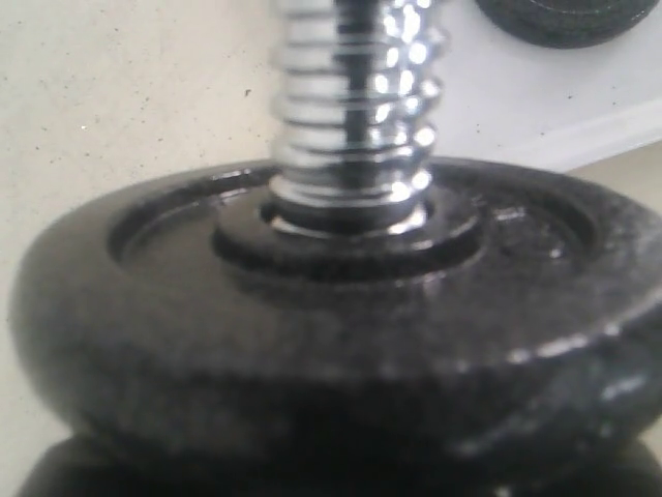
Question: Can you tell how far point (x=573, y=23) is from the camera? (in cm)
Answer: 24.2 cm

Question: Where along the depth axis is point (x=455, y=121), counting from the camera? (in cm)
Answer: 24.0 cm

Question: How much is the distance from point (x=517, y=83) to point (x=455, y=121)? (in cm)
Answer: 3.5 cm

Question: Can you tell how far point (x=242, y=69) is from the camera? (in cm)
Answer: 24.9 cm

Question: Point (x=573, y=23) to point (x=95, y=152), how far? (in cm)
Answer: 23.4 cm

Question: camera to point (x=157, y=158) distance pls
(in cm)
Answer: 24.2 cm

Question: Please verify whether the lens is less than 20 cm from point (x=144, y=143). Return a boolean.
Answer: false

